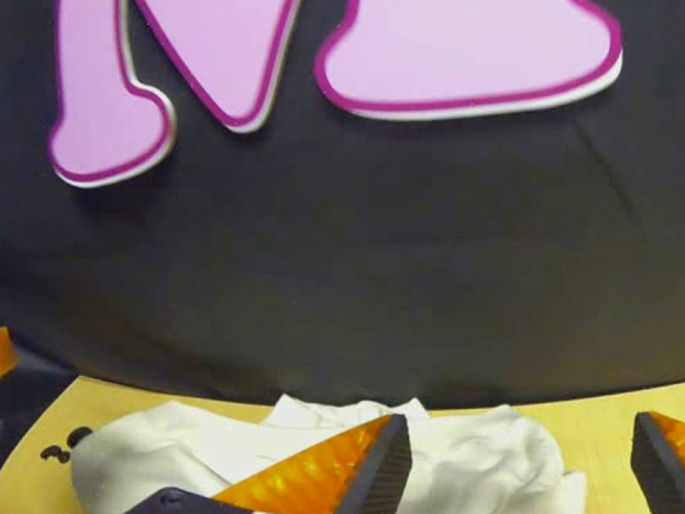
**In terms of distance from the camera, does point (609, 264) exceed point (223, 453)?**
no

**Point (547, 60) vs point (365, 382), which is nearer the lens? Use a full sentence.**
Of point (547, 60) and point (365, 382), the shallower in depth is point (547, 60).

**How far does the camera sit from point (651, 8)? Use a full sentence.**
The z-distance from the camera to point (651, 8) is 15.9 cm.

